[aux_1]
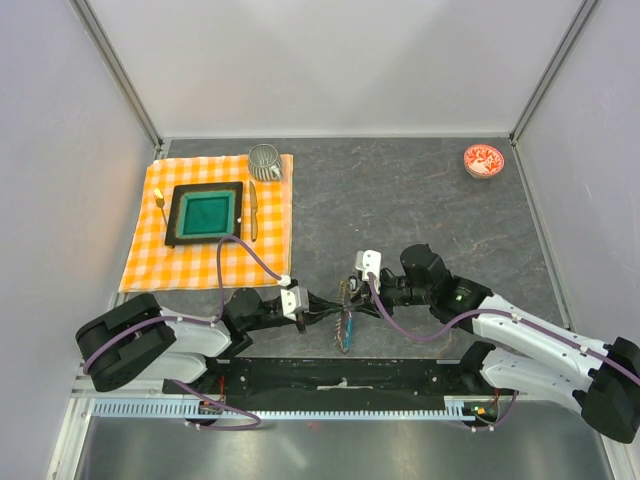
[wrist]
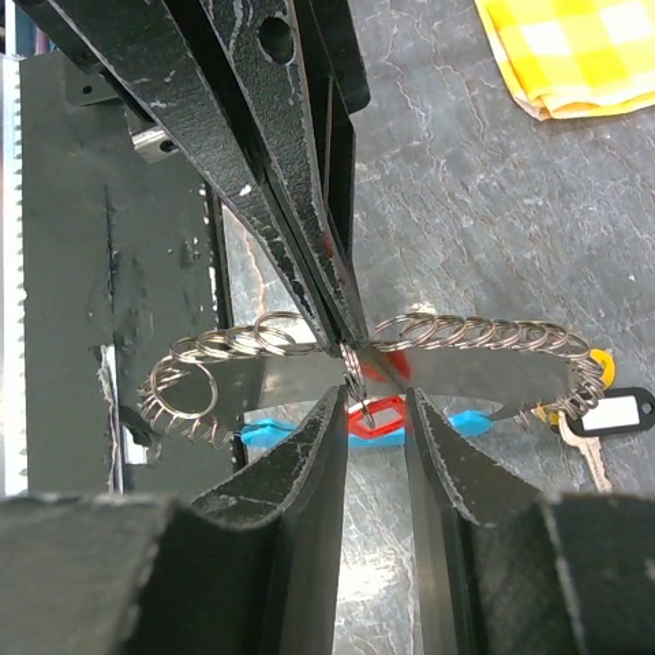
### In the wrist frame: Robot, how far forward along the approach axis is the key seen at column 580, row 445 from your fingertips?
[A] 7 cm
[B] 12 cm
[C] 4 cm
C

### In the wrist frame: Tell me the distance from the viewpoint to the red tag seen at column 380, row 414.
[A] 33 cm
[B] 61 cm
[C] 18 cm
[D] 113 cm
C

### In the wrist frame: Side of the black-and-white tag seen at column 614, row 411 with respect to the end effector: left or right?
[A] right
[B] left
A

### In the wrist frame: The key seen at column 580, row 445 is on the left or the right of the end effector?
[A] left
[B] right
B

